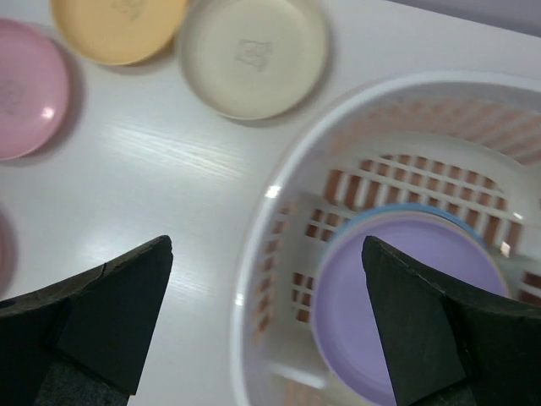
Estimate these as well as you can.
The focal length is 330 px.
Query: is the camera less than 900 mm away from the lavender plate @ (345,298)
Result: Yes.
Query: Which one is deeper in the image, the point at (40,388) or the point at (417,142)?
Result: The point at (417,142).
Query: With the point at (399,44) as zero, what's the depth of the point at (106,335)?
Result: -341 mm.
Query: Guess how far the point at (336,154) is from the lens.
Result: 406 mm.
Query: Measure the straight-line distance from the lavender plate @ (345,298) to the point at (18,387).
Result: 332 mm.
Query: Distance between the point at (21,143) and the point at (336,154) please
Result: 455 mm.
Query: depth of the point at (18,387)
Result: 65 mm.
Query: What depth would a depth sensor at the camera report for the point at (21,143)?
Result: 481 mm.
